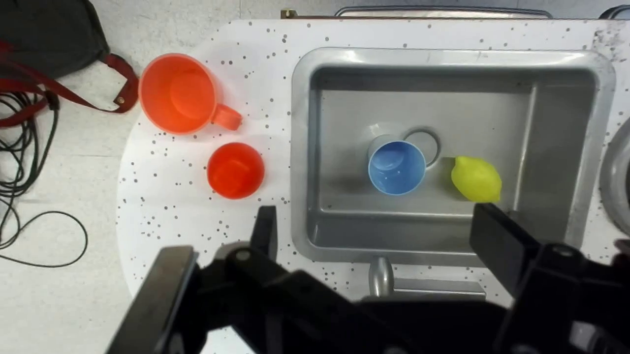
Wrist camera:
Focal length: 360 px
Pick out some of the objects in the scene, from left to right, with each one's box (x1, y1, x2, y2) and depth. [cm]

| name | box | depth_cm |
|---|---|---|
| black cable | [0, 92, 88, 268] | 92.5 |
| black bag | [0, 0, 138, 127] | 68.5 |
| red cup | [139, 54, 242, 134] | 30.3 |
| red cup | [207, 143, 265, 199] | 28.5 |
| metal sink | [291, 48, 615, 266] | 33.5 |
| blue cup | [368, 135, 426, 196] | 31.7 |
| yellow lemon | [451, 156, 502, 203] | 33.4 |

